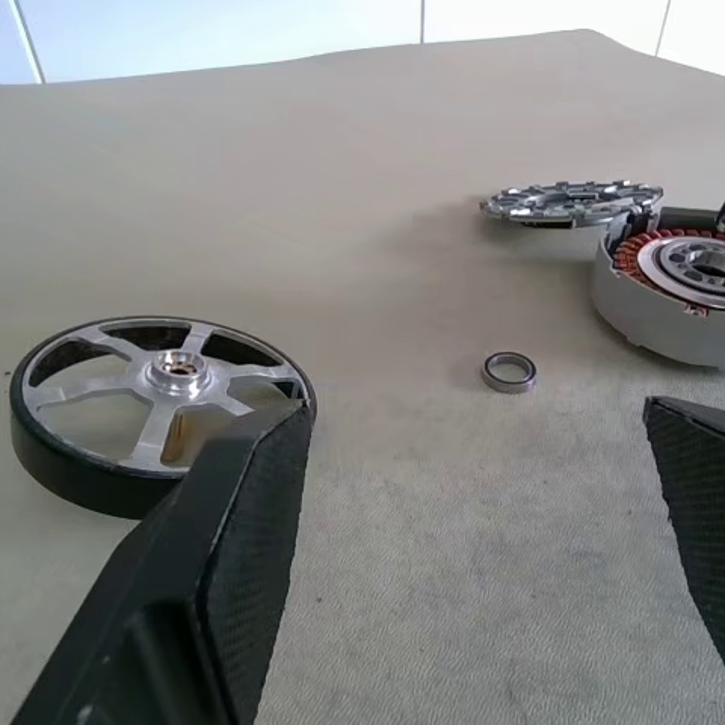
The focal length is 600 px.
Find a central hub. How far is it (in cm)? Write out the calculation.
Location: (175, 370)
Endpoints: (145, 373), (209, 373)
Apparent size = 209 - 145 = 64 px
Real size: about 1.8 cm
Distance from the camera = focal length * real size / apparent size = 600 * 1.8 / 64 = 16.9 cm
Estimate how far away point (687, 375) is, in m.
0.232
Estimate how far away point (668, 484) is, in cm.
9.6
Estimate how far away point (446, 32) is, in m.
0.785
